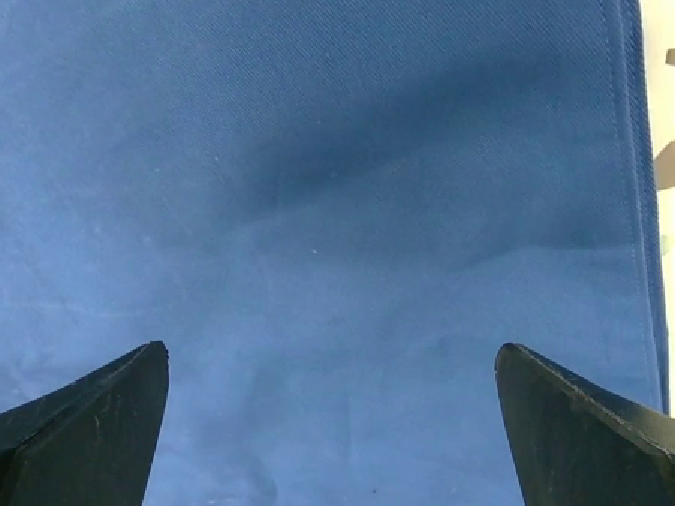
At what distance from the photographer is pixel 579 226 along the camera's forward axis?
0.530 feet

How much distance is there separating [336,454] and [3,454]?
191 mm

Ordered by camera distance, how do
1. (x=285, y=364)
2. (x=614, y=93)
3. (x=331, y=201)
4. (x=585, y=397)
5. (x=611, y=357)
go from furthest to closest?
(x=285, y=364)
(x=611, y=357)
(x=331, y=201)
(x=614, y=93)
(x=585, y=397)

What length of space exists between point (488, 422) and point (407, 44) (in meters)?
0.150

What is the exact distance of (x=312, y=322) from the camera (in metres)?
0.196

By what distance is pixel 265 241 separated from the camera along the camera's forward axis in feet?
0.575

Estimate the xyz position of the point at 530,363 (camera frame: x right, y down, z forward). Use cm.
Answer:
(4.1, 2.3, 12.4)

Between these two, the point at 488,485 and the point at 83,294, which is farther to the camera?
the point at 488,485

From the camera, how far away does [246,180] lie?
0.536 ft

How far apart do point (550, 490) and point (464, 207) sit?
0.254ft

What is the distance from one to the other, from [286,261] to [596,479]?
11.0cm

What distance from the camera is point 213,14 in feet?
0.452

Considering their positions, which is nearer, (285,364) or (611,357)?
(611,357)

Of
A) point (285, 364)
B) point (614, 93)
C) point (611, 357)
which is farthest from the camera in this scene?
point (285, 364)

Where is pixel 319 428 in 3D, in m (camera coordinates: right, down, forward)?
(-0.008, 0.073, 0.241)

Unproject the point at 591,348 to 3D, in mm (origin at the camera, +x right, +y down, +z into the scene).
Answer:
(83, 31, 189)

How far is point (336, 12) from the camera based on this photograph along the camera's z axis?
0.134m

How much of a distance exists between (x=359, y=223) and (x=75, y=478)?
99 mm

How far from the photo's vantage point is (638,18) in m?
0.130

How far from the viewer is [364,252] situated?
0.174m

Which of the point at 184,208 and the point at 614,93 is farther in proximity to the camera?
the point at 184,208

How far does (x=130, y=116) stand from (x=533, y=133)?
0.339 feet

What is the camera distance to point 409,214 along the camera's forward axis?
0.540 ft
